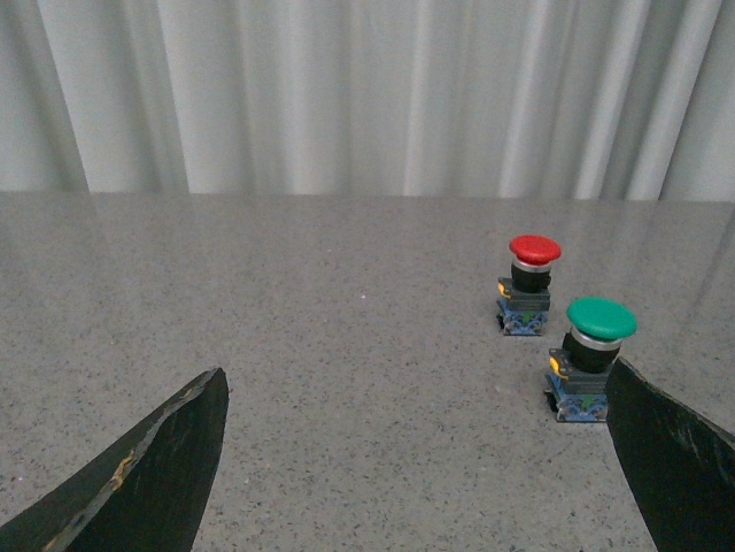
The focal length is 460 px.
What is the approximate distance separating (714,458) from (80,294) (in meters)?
0.488

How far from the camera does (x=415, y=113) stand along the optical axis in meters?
0.621

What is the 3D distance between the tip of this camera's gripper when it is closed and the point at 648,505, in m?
0.052

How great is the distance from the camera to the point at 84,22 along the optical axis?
0.589 meters

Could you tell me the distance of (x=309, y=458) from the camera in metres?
0.271

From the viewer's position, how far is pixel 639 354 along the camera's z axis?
35.9cm

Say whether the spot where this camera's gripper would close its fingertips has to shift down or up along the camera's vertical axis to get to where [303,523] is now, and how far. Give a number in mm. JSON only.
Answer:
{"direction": "down", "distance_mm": 103}

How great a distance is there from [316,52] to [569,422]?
538mm

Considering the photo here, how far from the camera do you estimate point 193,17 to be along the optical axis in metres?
0.584

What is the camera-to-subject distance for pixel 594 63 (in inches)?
24.37

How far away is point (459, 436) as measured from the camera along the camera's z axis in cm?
28.5

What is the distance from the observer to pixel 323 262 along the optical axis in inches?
19.34

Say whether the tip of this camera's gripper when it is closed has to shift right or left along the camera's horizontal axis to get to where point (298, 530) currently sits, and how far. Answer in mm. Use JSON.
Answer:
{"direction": "left", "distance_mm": 44}

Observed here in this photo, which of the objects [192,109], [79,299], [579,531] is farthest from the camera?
[192,109]

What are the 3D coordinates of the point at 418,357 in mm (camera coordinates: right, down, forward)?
(40, 57, 354)

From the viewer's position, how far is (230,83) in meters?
0.632

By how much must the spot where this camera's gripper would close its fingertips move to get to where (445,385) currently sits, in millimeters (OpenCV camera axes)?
(46, 52, 224)

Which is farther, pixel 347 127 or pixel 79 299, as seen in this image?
pixel 347 127

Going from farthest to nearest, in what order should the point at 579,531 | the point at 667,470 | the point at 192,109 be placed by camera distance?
the point at 192,109 → the point at 579,531 → the point at 667,470

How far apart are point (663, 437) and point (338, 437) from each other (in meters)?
0.226

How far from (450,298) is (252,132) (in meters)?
0.415

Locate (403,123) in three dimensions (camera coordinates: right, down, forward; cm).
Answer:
(5.1, -22.0, 63.5)

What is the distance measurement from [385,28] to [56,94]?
47.6cm

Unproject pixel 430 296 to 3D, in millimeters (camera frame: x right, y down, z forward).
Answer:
(59, 13, 432)

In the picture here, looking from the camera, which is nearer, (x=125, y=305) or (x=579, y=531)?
(x=579, y=531)

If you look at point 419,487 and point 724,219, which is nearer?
point 419,487

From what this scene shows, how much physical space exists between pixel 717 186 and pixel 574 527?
0.664 metres
